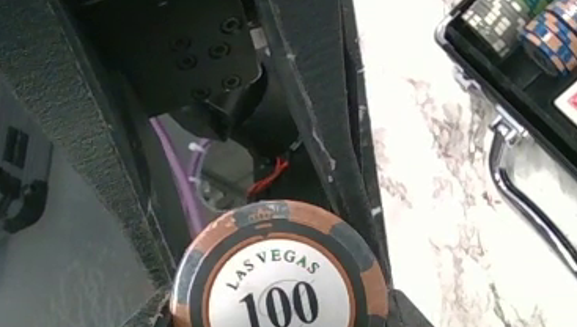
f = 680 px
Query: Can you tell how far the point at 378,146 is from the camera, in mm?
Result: Around 499 millimetres.
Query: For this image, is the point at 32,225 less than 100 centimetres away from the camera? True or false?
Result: True.
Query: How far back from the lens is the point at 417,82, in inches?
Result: The point at 417,82 sits about 19.7 inches away.
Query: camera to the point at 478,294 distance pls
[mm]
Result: Roughly 401 millimetres from the viewpoint.
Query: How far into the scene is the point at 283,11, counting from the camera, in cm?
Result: Estimated at 15.0 centimetres.
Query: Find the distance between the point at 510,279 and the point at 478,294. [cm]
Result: Close to 2.1 centimetres.
